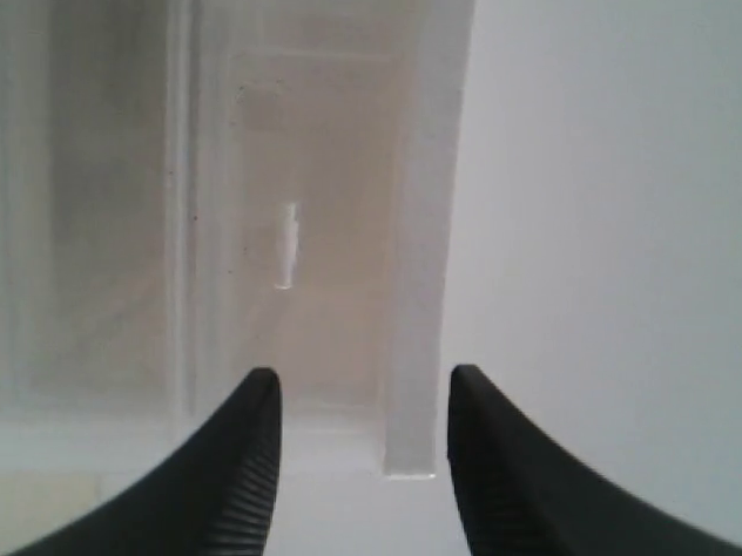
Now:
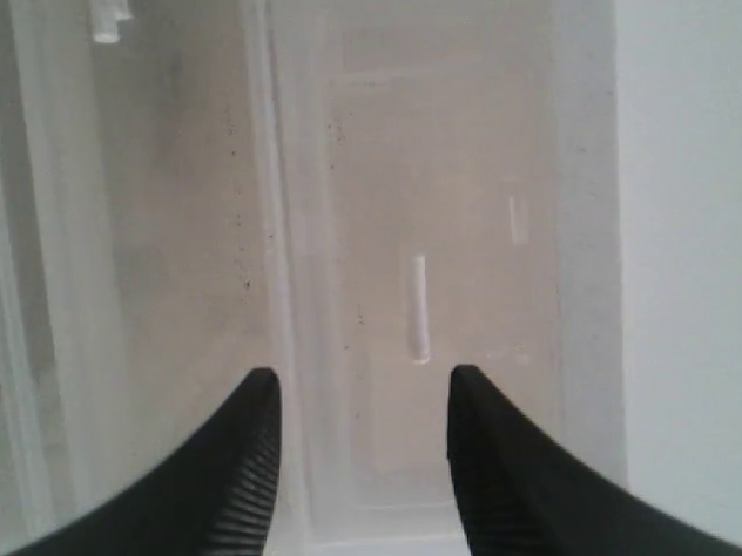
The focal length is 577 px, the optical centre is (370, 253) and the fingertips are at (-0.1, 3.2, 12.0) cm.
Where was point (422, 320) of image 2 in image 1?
[289, 255]
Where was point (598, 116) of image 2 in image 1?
[446, 109]
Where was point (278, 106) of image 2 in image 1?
[196, 65]
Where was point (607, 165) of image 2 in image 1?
[449, 151]
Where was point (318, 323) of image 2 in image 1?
[208, 249]
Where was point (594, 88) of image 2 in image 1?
[447, 86]
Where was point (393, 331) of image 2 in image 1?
[268, 262]
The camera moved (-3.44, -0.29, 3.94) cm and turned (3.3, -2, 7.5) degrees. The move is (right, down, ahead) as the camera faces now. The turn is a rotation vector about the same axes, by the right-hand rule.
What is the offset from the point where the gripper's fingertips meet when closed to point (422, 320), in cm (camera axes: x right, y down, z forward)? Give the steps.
In image 1: (289, 255)
Lens distortion: small
Corrected for the turn = (289, 255) rotated by (-3.3, 2, -7.5) degrees = (312, 297)
Parallax in x = 312 - 422 = -110 px
Pixels from centre = 312 - 370 = -58 px
Depth = (focal length · move right - pixels from centre · move ahead) / parallax = (577 · (-3.44) - (-58) · 3.94) / (-110) = (-1984.88 - (-228.52)) / (-110) = -1756.36 / (-110) = 16.0 cm
Right of the camera = (x - centre x) · depth / focal length = (422 - 370) · 16.0 / 577 = 1.4 cm
Down from the camera = (y - centre y) · depth / focal length = (320 - 253) · 16.0 / 577 = 1.9 cm
Offset = (right, down, depth) - fingertips = (1.4, 1.9, 16.0) - (-0.1, 3.2, 12.0) = (1.5, -1.3, 4.0) cm
Would closing now pinch that exact spot? no
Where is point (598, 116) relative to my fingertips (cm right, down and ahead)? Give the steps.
In image 1: (446, 109)
Lens distortion: small
Corrected for the turn = (446, 109) rotated by (-3.3, 2, -7.5) degrees = (448, 133)
Parallax in x = 448 - 598 = -150 px
Pixels from centre = 448 - 370 = 78 px
Depth = (focal length · move right - pixels from centre · move ahead) / parallax = (577 · (-3.44) - 78 · 3.94) / (-150) = (-1984.88 - 307.32) / (-150) = -2292.2 / (-150) = 15.3 cm
Right of the camera = (x - centre x) · depth / focal length = (598 - 370) · 15.3 / 577 = 6.0 cm
Down from the camera = (y - centre y) · depth / focal length = (116 - 253) · 15.3 / 577 = -3.6 cm
Offset = (right, down, depth) - fingertips = (6.0, -3.6, 15.3) - (-0.1, 3.2, 12.0) = (6.1, -6.8, 3.3) cm
Would closing now pinch that exact spot? no
